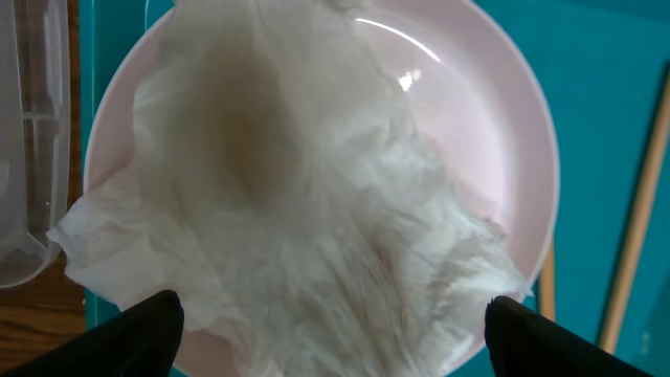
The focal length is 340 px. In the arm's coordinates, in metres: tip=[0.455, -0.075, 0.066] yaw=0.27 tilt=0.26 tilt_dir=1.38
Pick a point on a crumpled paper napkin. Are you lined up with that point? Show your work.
Crumpled paper napkin: pixel (294, 230)
Going straight down, the gripper lands at: (320, 245)
Gap right in the picture ≈ -0.011 m
Gap up in the picture ≈ 0.006 m
Picture right, in the arm's axes = (cos(yaw), sin(yaw)) = (cos(0.27), sin(0.27)) = (0.964, 0.267)
Picture up, in the arm's axes = (-sin(yaw), cos(yaw)) = (-0.267, 0.964)
Move = gap right × picture right + gap up × picture up = -0.011 × (0.964, 0.267) + 0.006 × (-0.267, 0.964) = (-0.012, 0.003) m
Target = tip + move = (0.455, -0.075) + (-0.012, 0.003) = (0.443, -0.072) m
Length of the move = √((-0.012)² + 0.003²) = 0.012 m
Lined up (within 0.02 m)? 0.012 < 0.02, so yes
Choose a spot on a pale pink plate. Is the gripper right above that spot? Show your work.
Pale pink plate: pixel (492, 126)
Going straight down, the gripper lands at: (320, 245)
Gap right in the picture ≈ 0.078 m
Gap up in the picture ≈ 0.049 m
Picture right, in the arm's axes = (cos(yaw), sin(yaw)) = (cos(0.27), sin(0.27)) = (0.964, 0.267)
Picture up, in the arm's axes = (-sin(yaw), cos(yaw)) = (-0.267, 0.964)
Move = gap right × picture right + gap up × picture up = 0.078 × (0.964, 0.267) + 0.049 × (-0.267, 0.964) = (0.062, 0.068) m
Target = tip + move = (0.455, -0.075) + (0.062, 0.068) = (0.517, -0.007) m
Length of the move = √(0.062² + 0.068²) = 0.092 m
Lined up (within 0.02 m)? 0.092 ≥ 0.02, so no
